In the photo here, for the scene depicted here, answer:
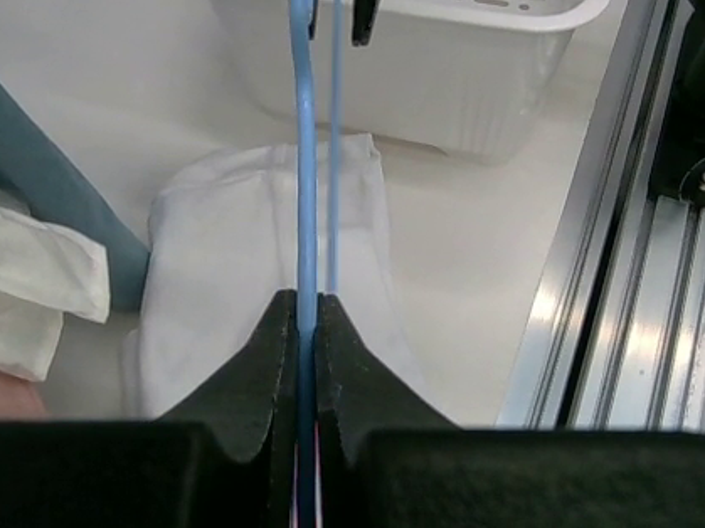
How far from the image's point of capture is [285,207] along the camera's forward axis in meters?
0.46

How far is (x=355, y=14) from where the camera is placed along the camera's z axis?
19.1cm

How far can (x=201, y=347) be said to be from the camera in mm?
422

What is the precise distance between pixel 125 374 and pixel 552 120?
383mm

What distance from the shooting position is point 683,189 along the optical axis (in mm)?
486

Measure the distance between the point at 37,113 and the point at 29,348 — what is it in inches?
14.79

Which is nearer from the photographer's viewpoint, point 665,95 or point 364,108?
point 364,108

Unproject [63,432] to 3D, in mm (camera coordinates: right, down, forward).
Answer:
(-15, 9, 34)

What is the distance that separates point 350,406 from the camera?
0.09 m

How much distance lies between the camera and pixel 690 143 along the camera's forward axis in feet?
1.64

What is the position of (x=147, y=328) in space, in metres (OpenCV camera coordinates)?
(-0.133, 0.042, 0.421)

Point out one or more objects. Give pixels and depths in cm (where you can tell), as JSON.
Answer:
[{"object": "skirt", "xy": [226, 266], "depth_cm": 44.3}, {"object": "hanger", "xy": [307, 157]}]

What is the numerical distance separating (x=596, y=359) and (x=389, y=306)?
0.14 meters

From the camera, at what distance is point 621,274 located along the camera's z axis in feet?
1.54

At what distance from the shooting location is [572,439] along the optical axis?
0.113ft

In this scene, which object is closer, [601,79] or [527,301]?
[527,301]

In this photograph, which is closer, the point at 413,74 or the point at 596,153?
the point at 413,74

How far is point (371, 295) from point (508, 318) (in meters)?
0.10
